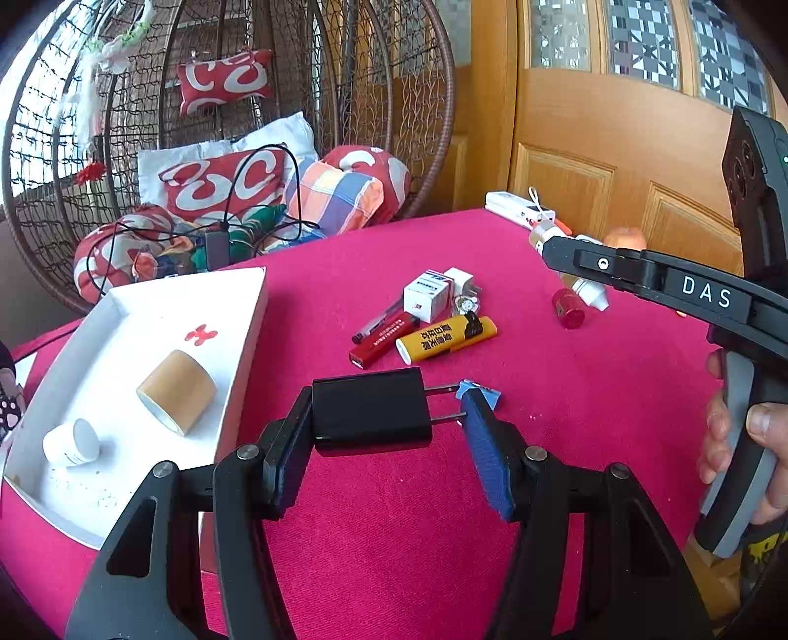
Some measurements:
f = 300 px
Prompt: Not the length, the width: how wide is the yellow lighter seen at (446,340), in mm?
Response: approximately 26 mm

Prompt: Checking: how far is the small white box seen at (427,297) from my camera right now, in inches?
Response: approximately 11.1 in

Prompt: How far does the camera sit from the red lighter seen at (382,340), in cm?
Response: approximately 26.2 cm

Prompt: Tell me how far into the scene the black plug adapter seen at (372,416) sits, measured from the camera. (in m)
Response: approximately 0.102 m

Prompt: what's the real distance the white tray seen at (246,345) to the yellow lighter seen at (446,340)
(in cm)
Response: approximately 16.3 cm

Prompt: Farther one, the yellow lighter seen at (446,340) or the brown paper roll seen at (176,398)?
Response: the yellow lighter

